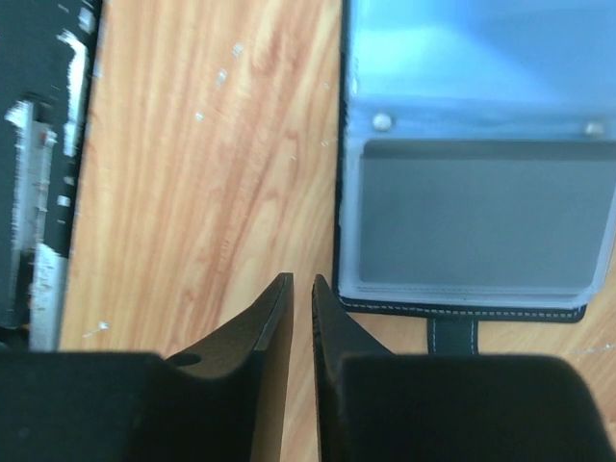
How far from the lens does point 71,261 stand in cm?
18.3

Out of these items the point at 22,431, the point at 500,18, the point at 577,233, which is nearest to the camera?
the point at 22,431

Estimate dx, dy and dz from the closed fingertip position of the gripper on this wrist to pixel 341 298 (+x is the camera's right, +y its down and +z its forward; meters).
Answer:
(0.016, 0.009, 0.019)

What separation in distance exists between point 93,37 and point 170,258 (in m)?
0.088

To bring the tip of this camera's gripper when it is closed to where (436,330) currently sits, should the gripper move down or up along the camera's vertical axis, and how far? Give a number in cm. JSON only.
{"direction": "down", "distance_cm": 2.4}

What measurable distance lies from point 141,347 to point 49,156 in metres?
0.094

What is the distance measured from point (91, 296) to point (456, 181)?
16.4 cm

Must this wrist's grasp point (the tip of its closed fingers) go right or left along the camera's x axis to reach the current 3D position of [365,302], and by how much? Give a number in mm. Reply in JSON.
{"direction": "right", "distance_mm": 26}

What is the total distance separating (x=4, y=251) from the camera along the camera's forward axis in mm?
184

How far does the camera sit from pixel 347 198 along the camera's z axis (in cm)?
14.7

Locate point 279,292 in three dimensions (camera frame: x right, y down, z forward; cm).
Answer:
(-0.8, 1.8, 12.2)

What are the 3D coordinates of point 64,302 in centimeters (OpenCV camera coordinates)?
(-11.3, 3.3, 19.3)

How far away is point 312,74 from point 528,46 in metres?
0.069

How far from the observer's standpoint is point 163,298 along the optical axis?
18.6 centimetres

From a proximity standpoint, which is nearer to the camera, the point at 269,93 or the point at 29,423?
the point at 29,423

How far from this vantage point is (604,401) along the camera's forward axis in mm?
188

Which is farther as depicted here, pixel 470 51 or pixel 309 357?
pixel 309 357

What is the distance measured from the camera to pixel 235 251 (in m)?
0.174

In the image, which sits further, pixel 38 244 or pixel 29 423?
pixel 38 244

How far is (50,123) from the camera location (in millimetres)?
159

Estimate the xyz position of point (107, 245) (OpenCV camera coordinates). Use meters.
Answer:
(-0.085, 0.006, 0.178)

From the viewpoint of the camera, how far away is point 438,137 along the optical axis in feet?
0.451

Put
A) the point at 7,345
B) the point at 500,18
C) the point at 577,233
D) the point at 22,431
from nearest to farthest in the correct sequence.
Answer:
the point at 22,431 < the point at 500,18 < the point at 577,233 < the point at 7,345

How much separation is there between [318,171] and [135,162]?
7.1cm

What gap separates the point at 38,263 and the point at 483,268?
18.8cm

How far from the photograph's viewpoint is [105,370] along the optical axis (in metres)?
0.033

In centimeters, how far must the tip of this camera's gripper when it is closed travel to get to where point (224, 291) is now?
4.7
